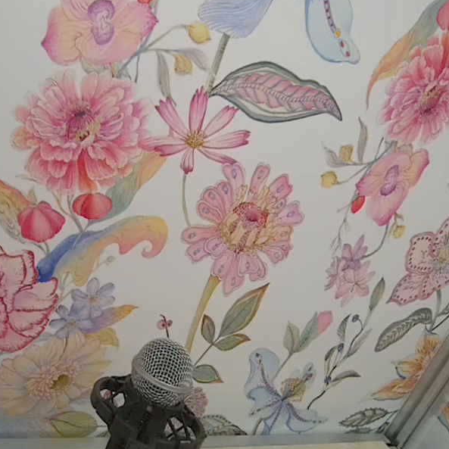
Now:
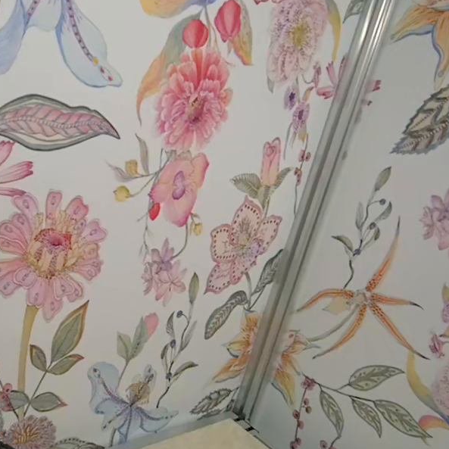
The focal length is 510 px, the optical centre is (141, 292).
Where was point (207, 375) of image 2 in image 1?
[367, 390]
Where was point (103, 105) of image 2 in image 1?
[333, 82]
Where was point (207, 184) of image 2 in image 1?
[421, 184]
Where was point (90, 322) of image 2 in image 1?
[264, 306]
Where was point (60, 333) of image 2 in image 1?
[234, 310]
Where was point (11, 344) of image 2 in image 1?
[187, 310]
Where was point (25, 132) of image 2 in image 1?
[250, 100]
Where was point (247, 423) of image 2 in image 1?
out of view
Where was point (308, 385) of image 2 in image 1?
out of view
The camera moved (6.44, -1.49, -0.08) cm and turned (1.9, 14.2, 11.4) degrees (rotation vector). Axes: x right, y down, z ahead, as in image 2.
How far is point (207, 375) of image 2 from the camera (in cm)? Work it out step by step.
In image 1: (367, 390)
Lens distortion: small, but non-square pixels can throw off triangulation
Estimated depth ≈ 90.2 cm
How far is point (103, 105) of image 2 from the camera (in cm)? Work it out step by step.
In image 1: (333, 82)
Lens distortion: small, but non-square pixels can throw off triangulation
Estimated depth ≈ 56.6 cm
